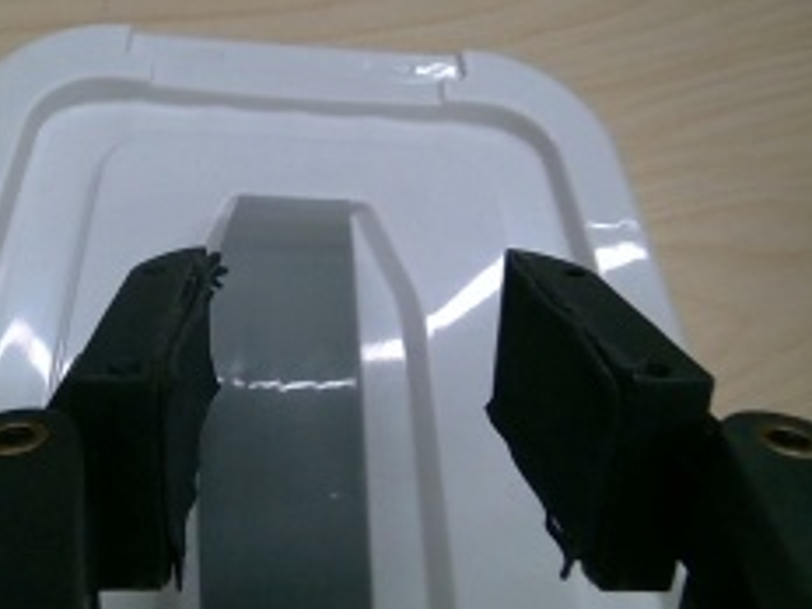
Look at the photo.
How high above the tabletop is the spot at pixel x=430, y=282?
Roughly 0.0 centimeters.
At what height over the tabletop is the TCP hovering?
Roughly 5.4 centimeters.
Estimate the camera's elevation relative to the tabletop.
Roughly 15.1 centimeters.
